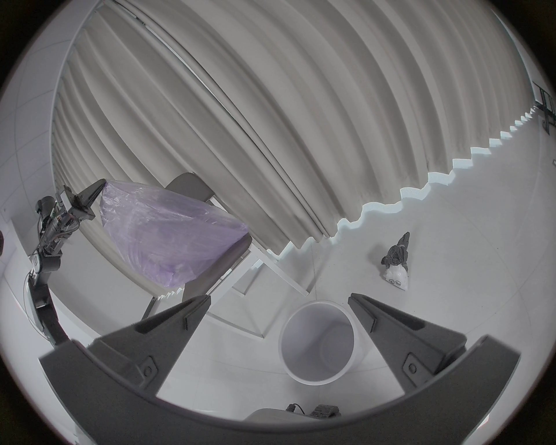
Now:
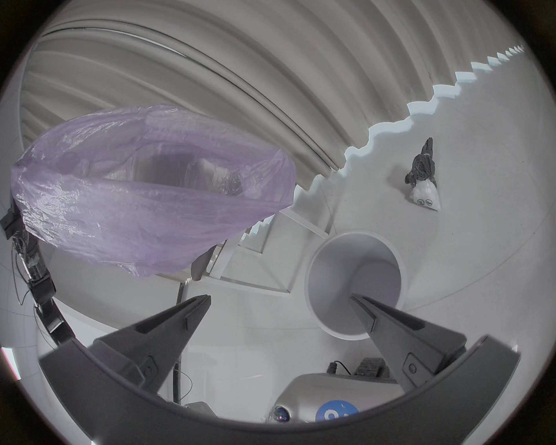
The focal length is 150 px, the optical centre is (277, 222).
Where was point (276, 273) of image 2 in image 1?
[255, 318]
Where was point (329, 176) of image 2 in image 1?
[320, 240]
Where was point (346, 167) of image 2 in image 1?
[336, 236]
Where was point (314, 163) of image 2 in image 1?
[309, 228]
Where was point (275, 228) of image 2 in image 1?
[261, 275]
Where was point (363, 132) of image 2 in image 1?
[357, 208]
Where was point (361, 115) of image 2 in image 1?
[358, 193]
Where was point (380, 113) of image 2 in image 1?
[375, 195]
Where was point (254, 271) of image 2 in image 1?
[233, 309]
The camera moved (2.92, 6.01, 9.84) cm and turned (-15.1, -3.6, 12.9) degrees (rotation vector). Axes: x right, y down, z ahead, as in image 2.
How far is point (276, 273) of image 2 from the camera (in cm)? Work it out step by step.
Same point in image 1: (255, 318)
Lens distortion: too large to triangulate
Depth ≈ 80.7 cm
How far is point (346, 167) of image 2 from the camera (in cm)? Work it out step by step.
Same point in image 1: (336, 236)
Lens distortion: too large to triangulate
Depth ≈ 71.2 cm
